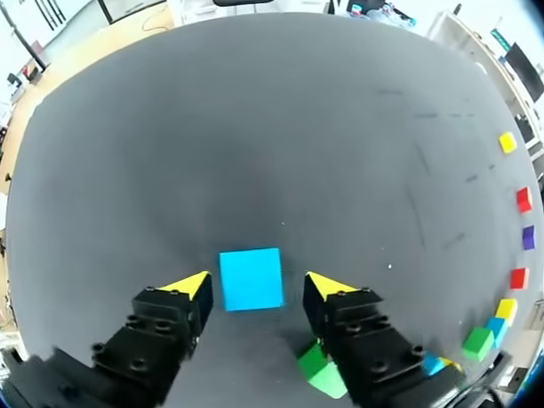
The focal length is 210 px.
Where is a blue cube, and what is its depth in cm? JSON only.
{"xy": [250, 277], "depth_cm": 9.5}
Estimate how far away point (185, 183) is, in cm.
13.9
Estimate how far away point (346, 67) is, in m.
0.176
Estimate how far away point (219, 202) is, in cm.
13.6
